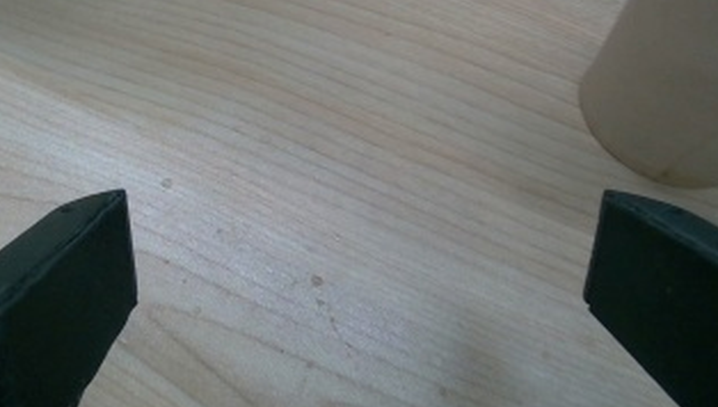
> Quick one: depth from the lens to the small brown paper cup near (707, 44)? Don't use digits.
five inches
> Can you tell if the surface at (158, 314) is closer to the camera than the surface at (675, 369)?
no
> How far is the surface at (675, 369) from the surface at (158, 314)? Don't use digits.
four inches
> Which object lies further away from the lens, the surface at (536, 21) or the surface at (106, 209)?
the surface at (536, 21)
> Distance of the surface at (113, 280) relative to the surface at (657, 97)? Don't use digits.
five inches
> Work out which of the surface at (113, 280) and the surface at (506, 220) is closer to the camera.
the surface at (113, 280)
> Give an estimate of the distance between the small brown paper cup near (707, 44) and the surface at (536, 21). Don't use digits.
three inches
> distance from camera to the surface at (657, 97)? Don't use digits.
five inches
